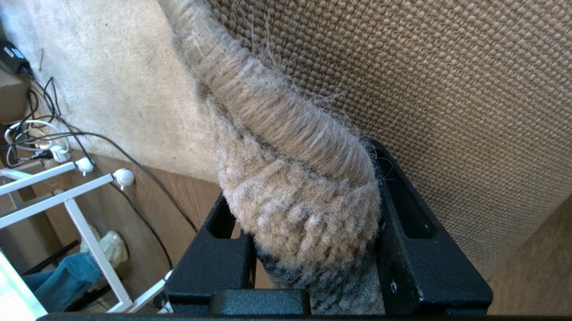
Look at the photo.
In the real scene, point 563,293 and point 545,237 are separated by 0.123 m, point to point.
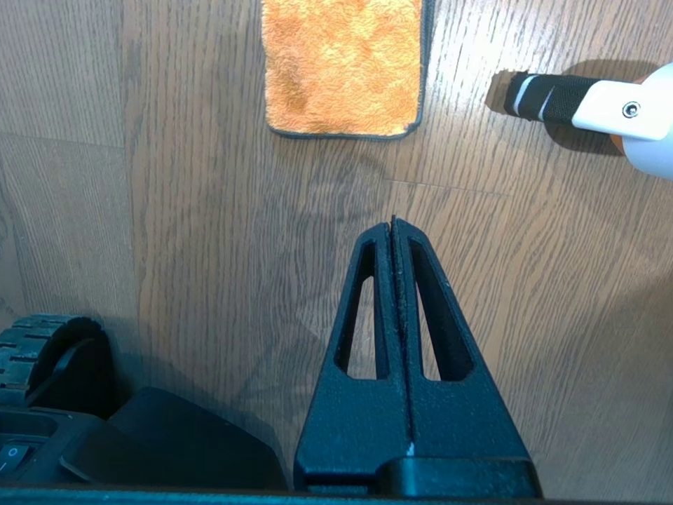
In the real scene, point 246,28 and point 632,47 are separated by 0.318 m, point to point.
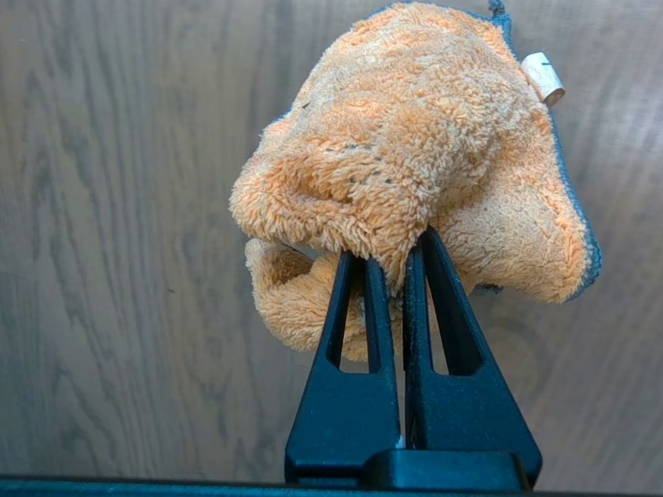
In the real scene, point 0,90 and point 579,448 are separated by 0.474 m, point to point.
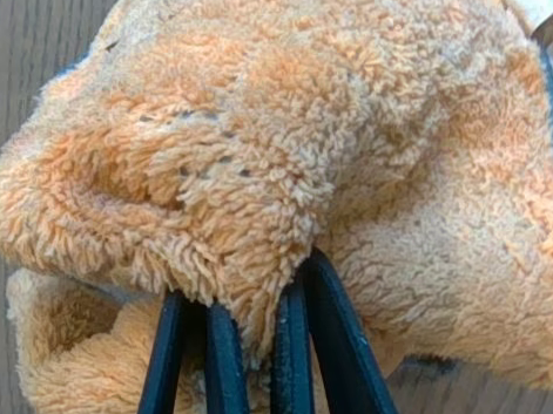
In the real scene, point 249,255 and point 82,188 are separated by 0.026 m, point to point.
